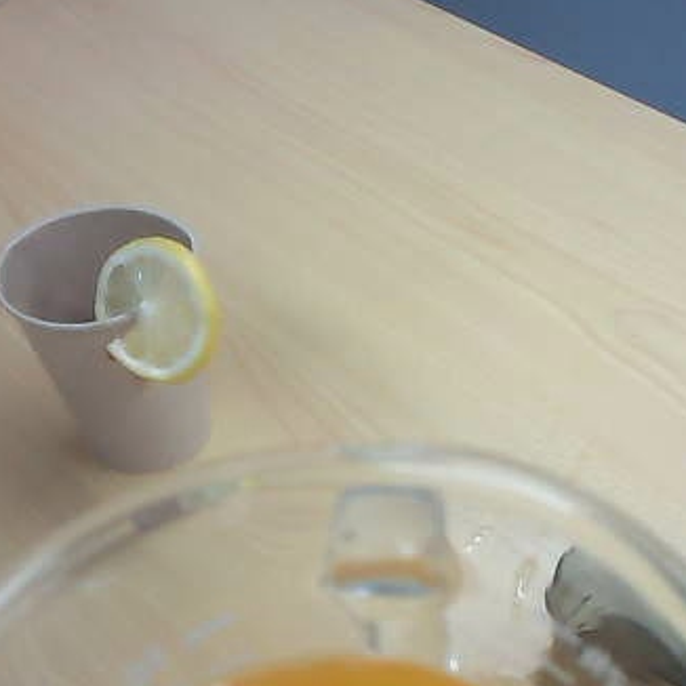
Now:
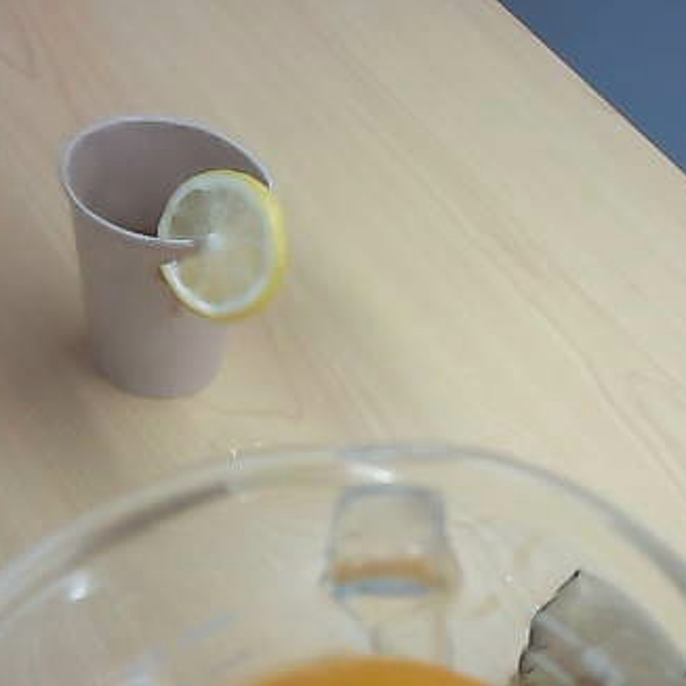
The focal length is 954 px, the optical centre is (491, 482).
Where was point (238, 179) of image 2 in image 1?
[151, 244]
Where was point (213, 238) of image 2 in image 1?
[145, 306]
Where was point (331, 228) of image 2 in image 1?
[290, 262]
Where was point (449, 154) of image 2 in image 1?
[389, 155]
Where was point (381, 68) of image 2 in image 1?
[307, 95]
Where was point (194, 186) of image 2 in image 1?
[115, 262]
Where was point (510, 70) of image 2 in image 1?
[433, 55]
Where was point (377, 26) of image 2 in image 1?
[294, 56]
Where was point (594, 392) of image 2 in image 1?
[583, 340]
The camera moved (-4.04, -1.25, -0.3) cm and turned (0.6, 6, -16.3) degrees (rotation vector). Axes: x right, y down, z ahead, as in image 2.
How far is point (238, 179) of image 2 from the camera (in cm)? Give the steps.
Same point in image 1: (151, 244)
Lens distortion: small
With the camera's turn undone = (151, 244) rotated by (-0.6, -6, 16.3) degrees = (120, 142)
Parallax in x = 120 − 238 = -118 px
Pixels from centre = 120 − 491 = -371 px
Depth = (focal length × move right − pixels from centre × move ahead) ÷ parallax = (954 × (-4.04) − (-371) × (-0.3)) ÷ (-118) = (-3854.16 − 111.3) ÷ (-118) = -3965.46 ÷ (-118) = 33.6 cm
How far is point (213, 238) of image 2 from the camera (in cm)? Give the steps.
Same point in image 1: (145, 306)
Lens distortion: small
With the camera's turn undone = (145, 306) rotated by (-0.6, -6, 16.3) degrees = (95, 201)
Parallax in x = 95 − 213 = -118 px
Pixels from centre = 95 − 491 = -396 px
Depth = (focal length × move right − pixels from centre × move ahead) ÷ parallax = (954 × (-4.04) − (-396) × (-0.3)) ÷ (-118) = (-3854.16 − 118.8) ÷ (-118) = -3972.96 ÷ (-118) = 33.7 cm
